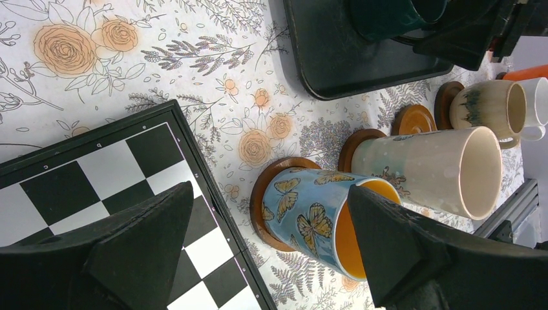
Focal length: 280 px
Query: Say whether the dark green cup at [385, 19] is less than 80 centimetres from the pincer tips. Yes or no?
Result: yes
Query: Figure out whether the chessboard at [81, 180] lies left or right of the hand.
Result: left
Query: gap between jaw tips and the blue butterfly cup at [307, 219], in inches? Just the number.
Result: 3.4
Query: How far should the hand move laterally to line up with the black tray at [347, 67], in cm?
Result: 9.8 right
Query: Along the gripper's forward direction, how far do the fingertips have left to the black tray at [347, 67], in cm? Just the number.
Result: 25.0
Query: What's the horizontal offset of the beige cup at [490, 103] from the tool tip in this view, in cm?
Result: 33.4 right
